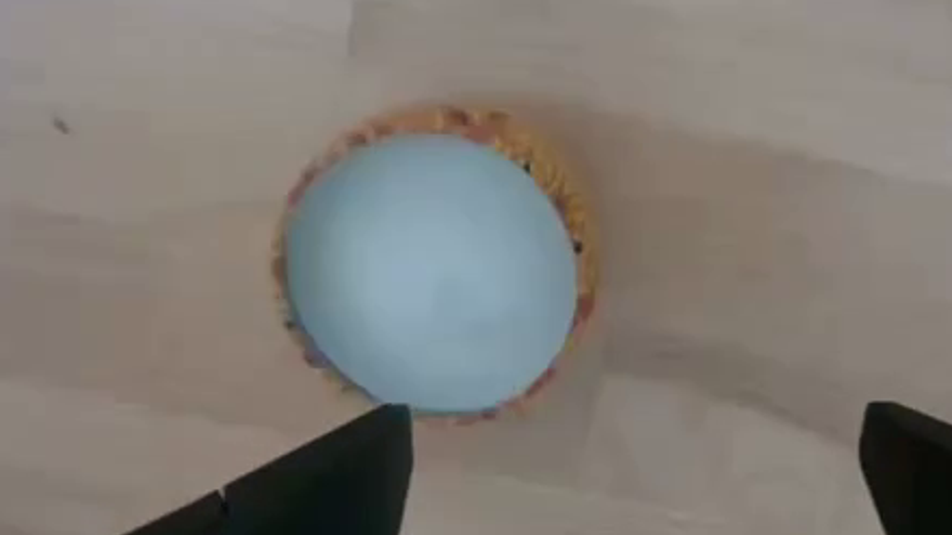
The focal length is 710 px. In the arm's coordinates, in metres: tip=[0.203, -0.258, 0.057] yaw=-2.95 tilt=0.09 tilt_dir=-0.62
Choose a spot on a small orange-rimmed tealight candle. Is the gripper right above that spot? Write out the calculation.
Small orange-rimmed tealight candle: at (431, 271)
Spot straight below the gripper: (630, 314)
Error right in the picture: about -0.038 m
Error up in the picture: about 0.019 m
Picture right, in the arm's axes = (cos(yaw), sin(yaw)) = (cos(-2.95), sin(-2.95)) = (-0.982, -0.190)
Picture up, in the arm's axes = (-sin(yaw), cos(yaw)) = (0.190, -0.982)
Move = error right * picture right + error up * picture up = -0.038 * (-0.982, -0.190) + 0.019 * (0.190, -0.982) = (0.041, -0.011) m
Goal = tip + move = (0.203, -0.258) + (0.041, -0.011) = (0.244, -0.269) m
Length of the move = sqrt(0.041^2 + (-0.011)^2) = 0.042 m
Lined up (within 0.02 m)? 0.042 >= 0.02, so no
